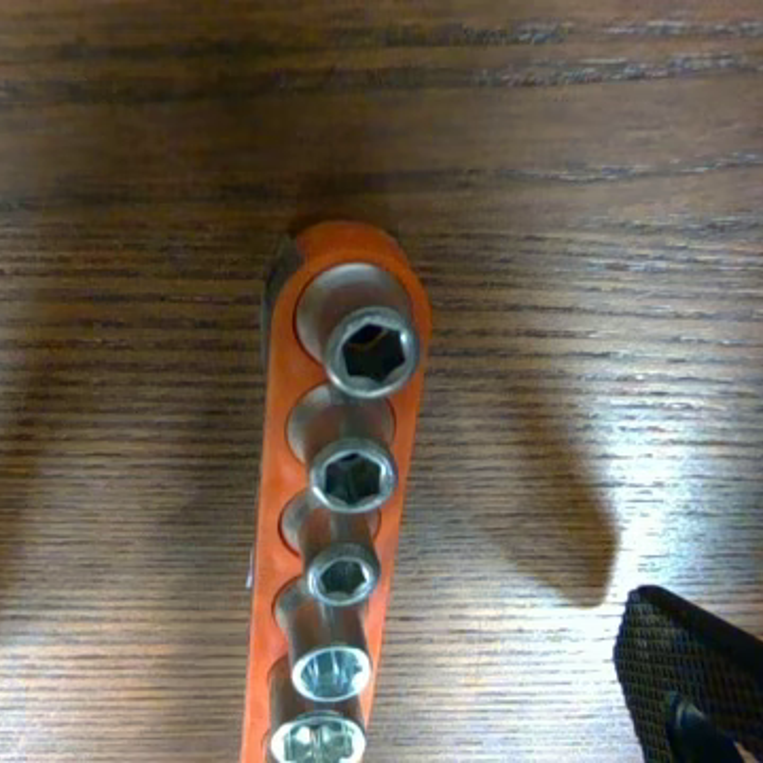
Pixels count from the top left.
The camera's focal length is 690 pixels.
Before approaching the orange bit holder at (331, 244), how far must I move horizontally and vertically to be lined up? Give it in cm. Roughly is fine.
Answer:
Right 0 centimeters; up 5 centimeters
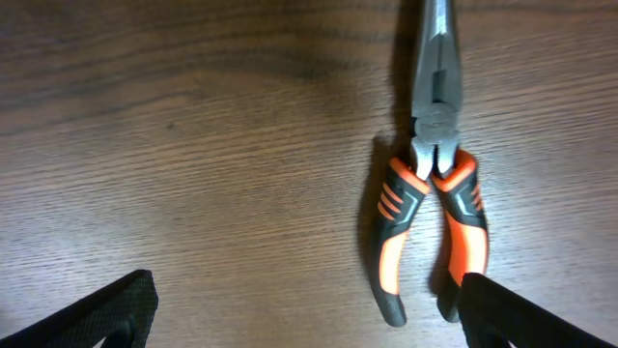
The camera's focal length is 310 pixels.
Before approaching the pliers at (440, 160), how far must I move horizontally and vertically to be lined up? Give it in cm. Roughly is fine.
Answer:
Right 5 centimeters; up 2 centimeters
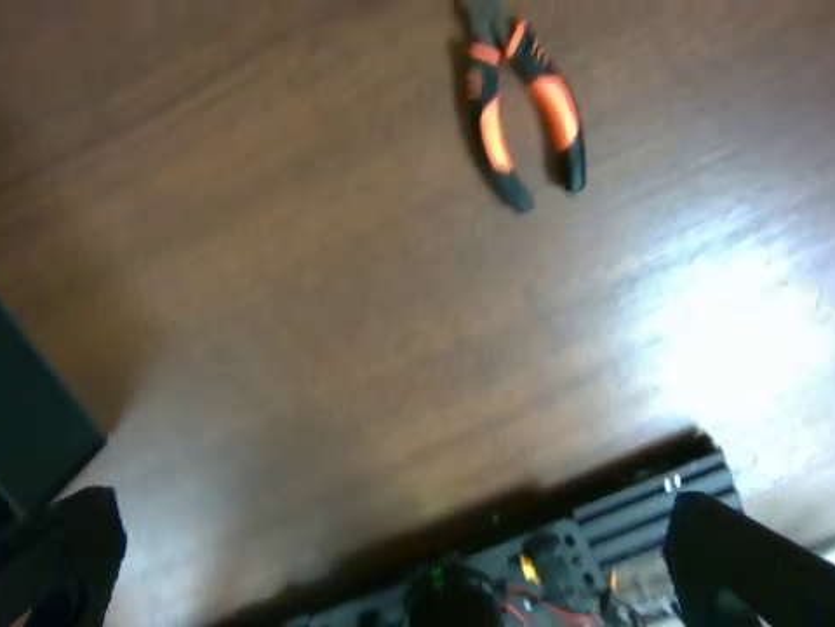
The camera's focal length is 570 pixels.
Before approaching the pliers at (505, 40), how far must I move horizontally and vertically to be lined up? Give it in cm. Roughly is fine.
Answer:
Right 5 centimeters; up 8 centimeters
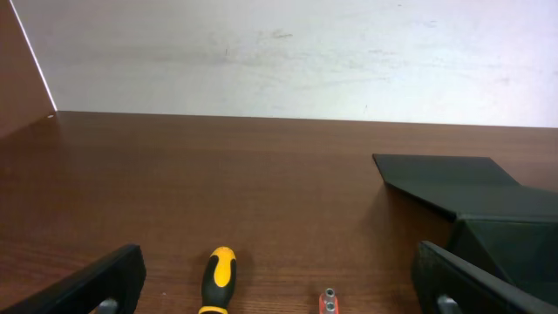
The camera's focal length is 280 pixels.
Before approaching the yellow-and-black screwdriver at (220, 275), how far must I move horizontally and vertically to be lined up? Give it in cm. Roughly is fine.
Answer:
Left 5 centimeters; down 13 centimeters
